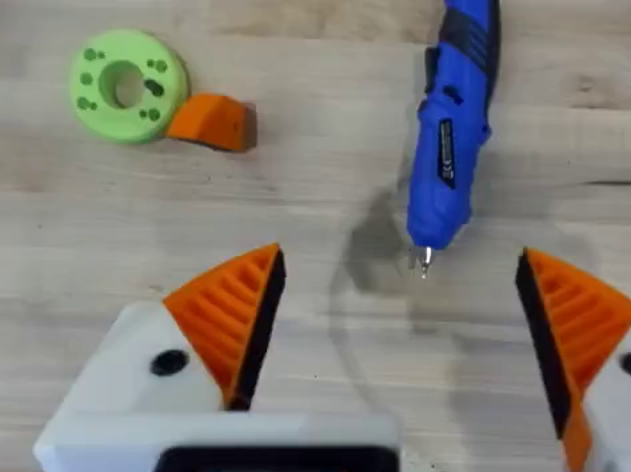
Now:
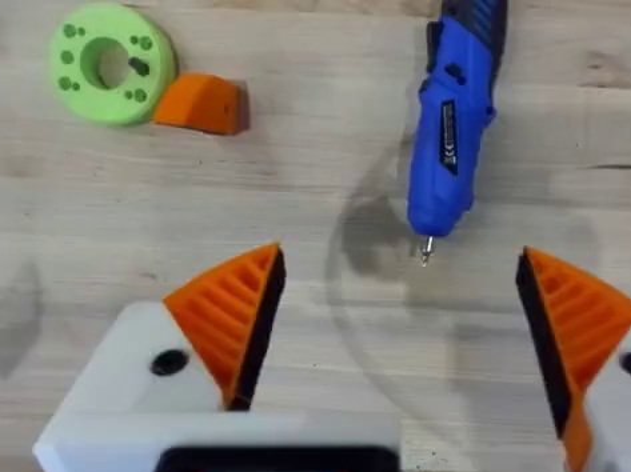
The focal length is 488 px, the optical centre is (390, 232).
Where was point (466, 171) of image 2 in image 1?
[463, 185]
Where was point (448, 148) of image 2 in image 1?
[446, 163]
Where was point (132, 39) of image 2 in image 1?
[149, 62]
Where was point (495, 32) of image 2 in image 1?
[490, 56]
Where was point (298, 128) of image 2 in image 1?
[303, 146]
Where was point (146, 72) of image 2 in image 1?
[160, 93]
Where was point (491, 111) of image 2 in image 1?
[487, 129]
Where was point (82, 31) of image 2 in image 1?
[101, 55]
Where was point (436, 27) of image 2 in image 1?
[434, 52]
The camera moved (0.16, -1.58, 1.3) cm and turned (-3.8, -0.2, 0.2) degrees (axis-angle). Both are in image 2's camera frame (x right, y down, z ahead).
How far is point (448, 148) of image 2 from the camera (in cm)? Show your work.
Same point in image 1: (446, 163)
Lens distortion: small
With the camera's turn undone = (446, 163) rotated by (3.8, 0.2, -0.2) degrees = (448, 129)
Parallax in y = 129 − 148 = -19 px
Pixels from centre = 129 − 232 = -103 px
Depth = (focal length × move down − pixels from centre × move ahead) ÷ parallax = (488 × (-1.58) − (-103) × 1.3) ÷ (-19) = (-771.04 − (-133.9)) ÷ (-19) = -637.14 ÷ (-19) = 33.5 cm
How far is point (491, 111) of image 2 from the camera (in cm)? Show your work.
Same point in image 1: (487, 129)
Lens distortion: small
With the camera's turn undone = (487, 129) rotated by (3.8, 0.2, -0.2) degrees = (490, 94)
Parallax in y = 94 − 111 = -17 px
Pixels from centre = 94 − 232 = -138 px
Depth = (focal length × move down − pixels from centre × move ahead) ÷ parallax = (488 × (-1.58) − (-138) × 1.3) ÷ (-17) = (-771.04 − (-179.4)) ÷ (-17) = -591.64 ÷ (-17) = 34.8 cm
